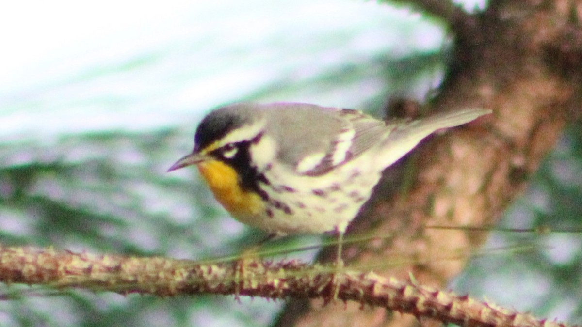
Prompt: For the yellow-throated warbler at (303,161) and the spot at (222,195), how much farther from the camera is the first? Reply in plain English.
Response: The extra depth of the yellow-throated warbler at (303,161) over the spot at (222,195) is 6.3 cm.

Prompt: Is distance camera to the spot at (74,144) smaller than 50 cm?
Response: Yes.

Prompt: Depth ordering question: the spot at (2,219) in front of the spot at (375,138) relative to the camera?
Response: Yes.

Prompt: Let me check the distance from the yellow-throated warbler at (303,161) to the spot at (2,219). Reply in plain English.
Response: The distance separating the yellow-throated warbler at (303,161) and the spot at (2,219) is roughly 14.1 cm.

